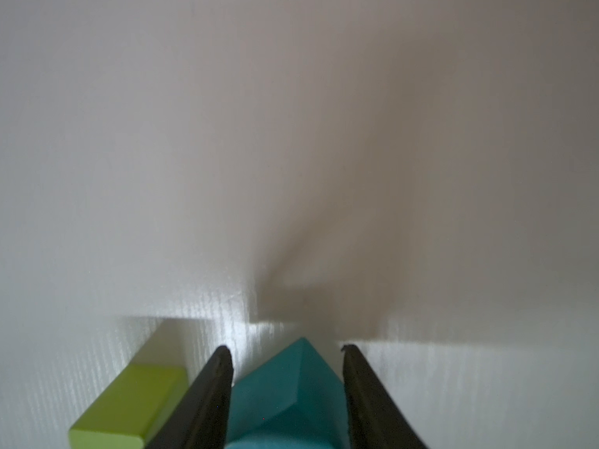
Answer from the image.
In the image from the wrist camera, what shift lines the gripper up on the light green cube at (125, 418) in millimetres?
60 left, then 20 down
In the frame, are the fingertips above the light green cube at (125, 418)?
yes
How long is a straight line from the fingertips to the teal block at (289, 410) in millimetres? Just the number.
17
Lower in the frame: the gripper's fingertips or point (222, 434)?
point (222, 434)
